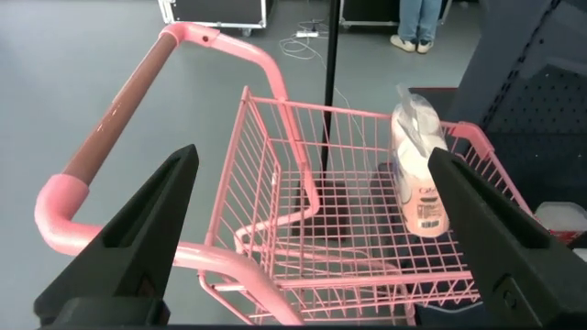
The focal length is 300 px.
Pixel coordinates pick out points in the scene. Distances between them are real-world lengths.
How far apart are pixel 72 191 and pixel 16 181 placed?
161.2 centimetres

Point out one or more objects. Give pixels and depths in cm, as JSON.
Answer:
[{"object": "pink cart", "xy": [285, 101], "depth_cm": 60.9}]

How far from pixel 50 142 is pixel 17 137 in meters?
0.195

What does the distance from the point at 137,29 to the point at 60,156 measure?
1385 millimetres

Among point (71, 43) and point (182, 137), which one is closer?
point (182, 137)

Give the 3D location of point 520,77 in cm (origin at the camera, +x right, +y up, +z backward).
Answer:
(40.1, 16.0, -51.9)

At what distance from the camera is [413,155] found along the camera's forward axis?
1.463 feet

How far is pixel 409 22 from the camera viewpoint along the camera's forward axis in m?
2.154

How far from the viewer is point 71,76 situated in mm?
1975

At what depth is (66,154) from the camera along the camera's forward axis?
60.45 inches

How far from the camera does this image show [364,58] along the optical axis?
219.1 cm

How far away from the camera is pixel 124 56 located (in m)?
2.149

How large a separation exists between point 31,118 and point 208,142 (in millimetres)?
1057

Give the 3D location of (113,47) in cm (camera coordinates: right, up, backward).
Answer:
(-133.9, 91.1, -222.8)

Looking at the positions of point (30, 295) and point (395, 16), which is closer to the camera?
point (30, 295)

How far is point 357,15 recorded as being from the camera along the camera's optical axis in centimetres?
232.6

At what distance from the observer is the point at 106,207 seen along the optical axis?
1340 millimetres

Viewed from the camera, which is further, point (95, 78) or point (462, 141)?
point (95, 78)
